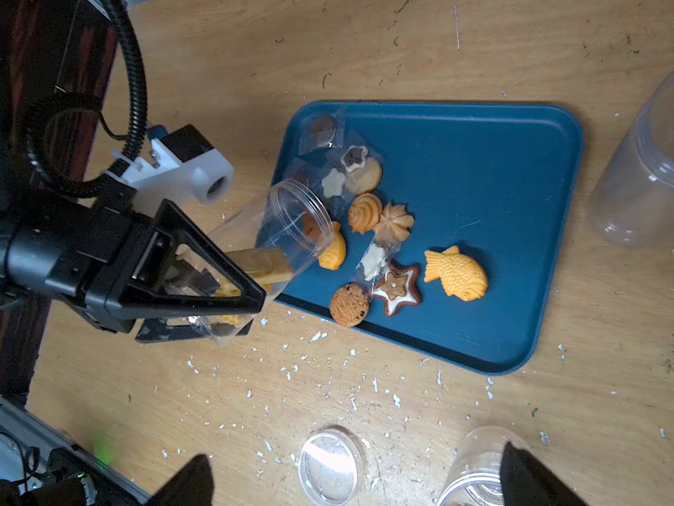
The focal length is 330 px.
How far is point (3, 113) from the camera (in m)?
0.165
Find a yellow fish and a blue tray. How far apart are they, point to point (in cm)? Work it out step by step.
Yellow fish: at (462, 276), depth ≈ 27.9 cm
Blue tray: at (481, 164), depth ≈ 30.3 cm
Difference in the image plane ≈ 10.1 cm
Depth difference = 30.3 − 27.9 = 2.4 cm
Total distance = √(difference in the image plane² + depth difference²) = √(10.1² + 2.4²) = 10.4 cm
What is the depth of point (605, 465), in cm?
23.8
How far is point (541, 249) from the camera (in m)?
0.273
